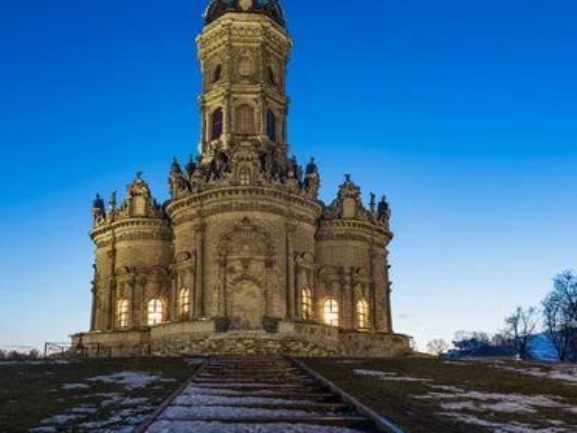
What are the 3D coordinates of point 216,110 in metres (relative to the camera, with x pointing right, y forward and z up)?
(-5.88, 47.27, 8.55)

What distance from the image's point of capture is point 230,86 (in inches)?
1802

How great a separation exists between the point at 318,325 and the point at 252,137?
16.1 m

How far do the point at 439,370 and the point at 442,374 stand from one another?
198 cm

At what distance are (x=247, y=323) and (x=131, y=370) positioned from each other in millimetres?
14975

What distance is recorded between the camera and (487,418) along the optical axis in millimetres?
11994

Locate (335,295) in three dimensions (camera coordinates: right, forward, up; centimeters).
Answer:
(345, 4351, -583)

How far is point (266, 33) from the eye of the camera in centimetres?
4720

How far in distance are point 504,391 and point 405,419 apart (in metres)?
7.68

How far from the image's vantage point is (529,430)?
420 inches

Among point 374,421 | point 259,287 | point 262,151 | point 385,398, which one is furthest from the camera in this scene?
point 262,151

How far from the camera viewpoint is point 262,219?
38.3 m

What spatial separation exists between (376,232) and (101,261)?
21.9 metres

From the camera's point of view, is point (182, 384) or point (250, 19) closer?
point (182, 384)

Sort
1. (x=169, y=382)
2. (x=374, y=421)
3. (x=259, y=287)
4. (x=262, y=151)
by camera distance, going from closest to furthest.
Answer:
(x=374, y=421) → (x=169, y=382) → (x=259, y=287) → (x=262, y=151)

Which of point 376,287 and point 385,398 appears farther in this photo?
point 376,287

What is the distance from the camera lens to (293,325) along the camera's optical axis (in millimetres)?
35170

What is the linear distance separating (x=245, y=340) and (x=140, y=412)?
2236cm

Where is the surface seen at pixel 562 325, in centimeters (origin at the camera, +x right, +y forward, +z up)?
(3033, 6693, -1206)

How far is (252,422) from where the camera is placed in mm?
9947

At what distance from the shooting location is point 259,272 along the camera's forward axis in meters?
37.2

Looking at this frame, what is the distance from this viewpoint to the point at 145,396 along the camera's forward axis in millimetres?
14074
